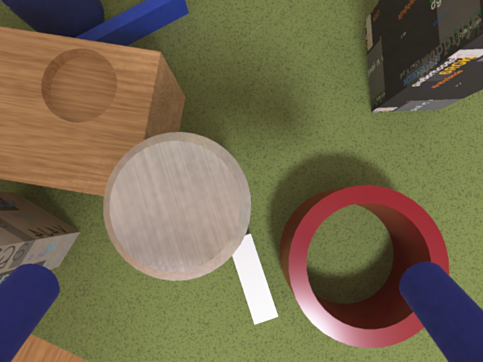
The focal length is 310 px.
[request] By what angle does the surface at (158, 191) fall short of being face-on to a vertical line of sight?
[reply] 0 degrees.
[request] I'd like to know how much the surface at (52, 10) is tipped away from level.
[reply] 90 degrees.
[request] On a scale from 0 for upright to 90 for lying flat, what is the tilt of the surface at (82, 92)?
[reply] 90 degrees.
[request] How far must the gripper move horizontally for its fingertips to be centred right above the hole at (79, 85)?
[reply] 12 cm.
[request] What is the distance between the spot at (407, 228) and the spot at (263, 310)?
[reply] 11 cm.
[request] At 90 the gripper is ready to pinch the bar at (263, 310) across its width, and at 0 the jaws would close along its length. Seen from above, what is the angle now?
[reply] 72 degrees.
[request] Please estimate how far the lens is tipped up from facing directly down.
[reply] 4 degrees.
